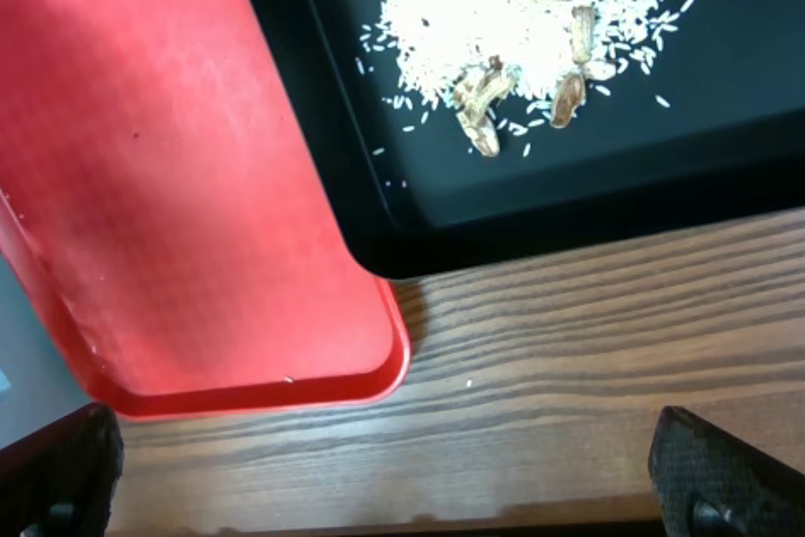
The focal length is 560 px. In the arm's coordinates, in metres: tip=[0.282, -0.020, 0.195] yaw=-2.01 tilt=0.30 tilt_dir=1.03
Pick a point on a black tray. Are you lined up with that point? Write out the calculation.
Black tray: pixel (793, 74)
Spot straight below the gripper: (509, 148)
Offset right in the picture ≈ 0.113 m
Offset up in the picture ≈ 0.042 m
Picture right, in the arm's axes = (cos(yaw), sin(yaw)) = (cos(-2.01), sin(-2.01)) = (-0.425, -0.905)
Picture up, in the arm's axes = (-sin(yaw), cos(yaw)) = (0.905, -0.425)
Move = offset right × picture right + offset up × picture up = 0.113 × (-0.425, -0.905) + 0.042 × (0.905, -0.425) = (-0.010, -0.120) m
Target = tip + move = (0.282, -0.020) + (-0.010, -0.120) = (0.272, -0.140) m
Length of the move = √((-0.010)² + (-0.120)²) = 0.120 m
Lined up (within 0.02 m)? 0.120 ≥ 0.02, so no
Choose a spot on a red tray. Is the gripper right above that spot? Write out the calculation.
Red tray: pixel (67, 34)
Spot straight below the gripper: (509, 148)
Offset right in the picture ≈ -0.270 m
Offset up in the picture ≈ 0.048 m
Picture right, in the arm's axes = (cos(yaw), sin(yaw)) = (cos(-2.01), sin(-2.01)) = (-0.425, -0.905)
Picture up, in the arm's axes = (-sin(yaw), cos(yaw)) = (0.905, -0.425)
Move = offset right × picture right + offset up × picture up = -0.270 × (-0.425, -0.905) + 0.048 × (0.905, -0.425) = (0.158, 0.224) m
Target = tip + move = (0.282, -0.020) + (0.158, 0.224) = (0.440, 0.204) m
Length of the move = √(0.158² + 0.224²) = 0.274 m
Lined up (within 0.02 m)? 0.274 ≥ 0.02, so no
